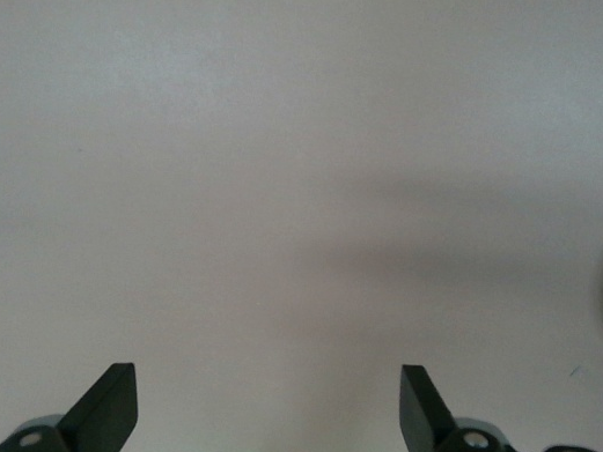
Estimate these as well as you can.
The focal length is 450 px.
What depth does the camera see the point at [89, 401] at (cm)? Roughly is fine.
About 12 centimeters from the camera.
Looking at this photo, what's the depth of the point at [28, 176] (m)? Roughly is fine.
0.60 meters.
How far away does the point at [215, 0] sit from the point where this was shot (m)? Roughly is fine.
Its depth is about 0.54 meters.
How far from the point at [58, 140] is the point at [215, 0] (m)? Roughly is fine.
Estimated: 0.27 meters.
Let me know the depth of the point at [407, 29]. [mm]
544 millimeters.
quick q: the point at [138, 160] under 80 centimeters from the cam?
yes
